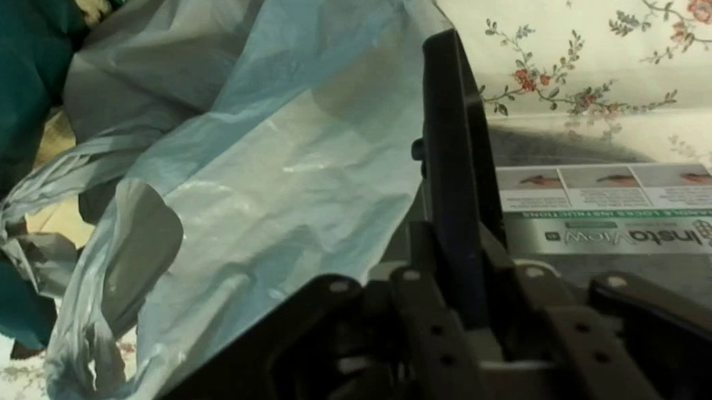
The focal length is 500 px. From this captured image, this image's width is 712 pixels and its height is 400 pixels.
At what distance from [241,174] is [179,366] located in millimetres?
93

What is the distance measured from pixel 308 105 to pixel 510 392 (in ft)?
0.64

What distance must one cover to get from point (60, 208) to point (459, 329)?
314 millimetres

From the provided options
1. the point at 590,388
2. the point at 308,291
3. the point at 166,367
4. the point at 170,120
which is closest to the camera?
the point at 590,388

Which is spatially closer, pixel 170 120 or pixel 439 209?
pixel 439 209

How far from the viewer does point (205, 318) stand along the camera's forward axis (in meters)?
0.23

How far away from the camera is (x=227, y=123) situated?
0.26 meters

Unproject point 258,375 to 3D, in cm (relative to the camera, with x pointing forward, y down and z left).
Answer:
(9.1, 3.2, 1.8)

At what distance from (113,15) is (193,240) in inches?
9.60

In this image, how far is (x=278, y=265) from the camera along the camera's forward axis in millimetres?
255

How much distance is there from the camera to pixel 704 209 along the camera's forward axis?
31.0cm

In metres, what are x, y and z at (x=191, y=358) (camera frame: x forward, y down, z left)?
(0.228, 0.072, 0.074)

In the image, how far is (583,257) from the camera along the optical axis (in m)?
0.29

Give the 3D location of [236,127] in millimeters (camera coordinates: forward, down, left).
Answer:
(253, -37, 61)

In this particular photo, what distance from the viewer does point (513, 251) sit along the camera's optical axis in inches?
11.59

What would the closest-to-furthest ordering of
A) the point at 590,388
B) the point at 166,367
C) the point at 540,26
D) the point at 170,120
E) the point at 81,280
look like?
the point at 590,388, the point at 166,367, the point at 81,280, the point at 170,120, the point at 540,26

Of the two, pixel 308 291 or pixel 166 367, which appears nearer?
pixel 308 291

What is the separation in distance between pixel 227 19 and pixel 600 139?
340mm

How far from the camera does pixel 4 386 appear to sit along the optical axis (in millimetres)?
805

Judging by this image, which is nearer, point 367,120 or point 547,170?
point 367,120

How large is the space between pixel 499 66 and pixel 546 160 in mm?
111

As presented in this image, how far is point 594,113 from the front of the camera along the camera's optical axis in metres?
0.44

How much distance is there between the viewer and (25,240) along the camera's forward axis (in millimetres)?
311
